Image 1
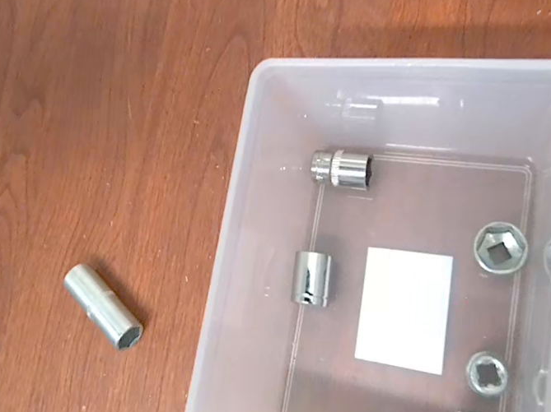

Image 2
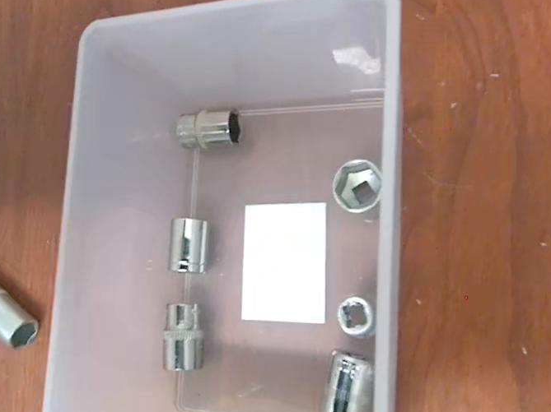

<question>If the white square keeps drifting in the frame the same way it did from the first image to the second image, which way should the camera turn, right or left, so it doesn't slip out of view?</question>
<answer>left</answer>
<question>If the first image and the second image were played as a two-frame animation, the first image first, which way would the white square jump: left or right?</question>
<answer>left</answer>
